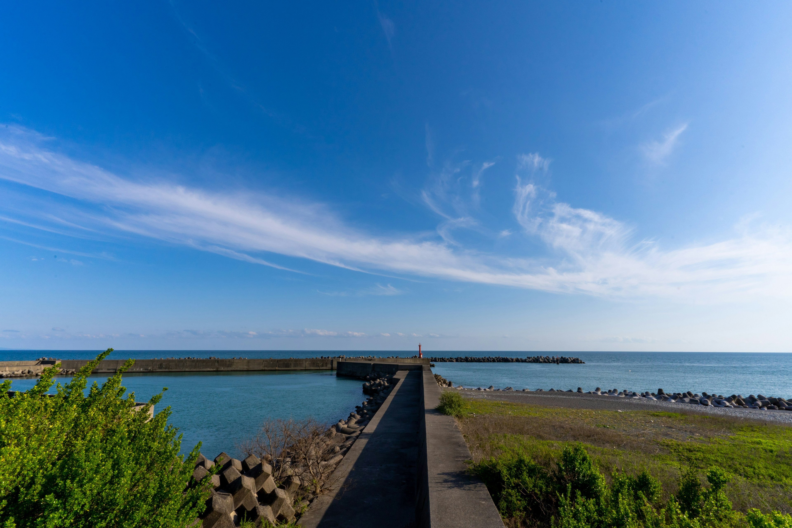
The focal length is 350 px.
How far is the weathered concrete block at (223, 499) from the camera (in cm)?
414.8
